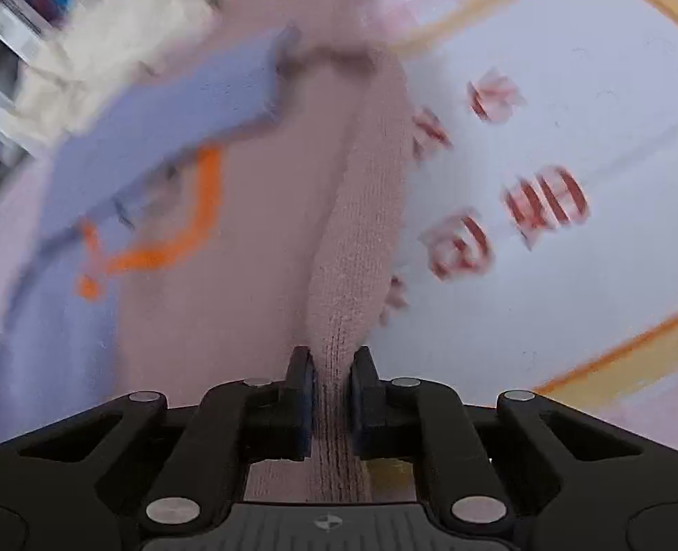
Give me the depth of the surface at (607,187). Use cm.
16 centimeters.
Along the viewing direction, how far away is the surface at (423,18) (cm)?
27 centimeters.
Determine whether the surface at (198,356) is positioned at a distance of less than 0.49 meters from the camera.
Yes.
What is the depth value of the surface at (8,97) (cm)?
60 centimeters.
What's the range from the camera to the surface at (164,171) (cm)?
29 centimeters.
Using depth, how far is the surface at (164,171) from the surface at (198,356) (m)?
0.14 meters.
